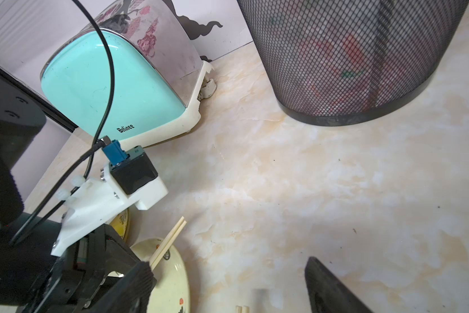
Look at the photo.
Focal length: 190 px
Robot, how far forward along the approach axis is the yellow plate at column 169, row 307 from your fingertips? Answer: 5.5 centimetres
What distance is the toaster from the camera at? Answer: 29.9 centimetres
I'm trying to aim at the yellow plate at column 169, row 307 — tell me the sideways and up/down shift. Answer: Left 6.4 centimetres, then down 13.4 centimetres
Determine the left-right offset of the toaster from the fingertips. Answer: Left 10.6 centimetres
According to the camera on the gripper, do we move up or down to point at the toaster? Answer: Up
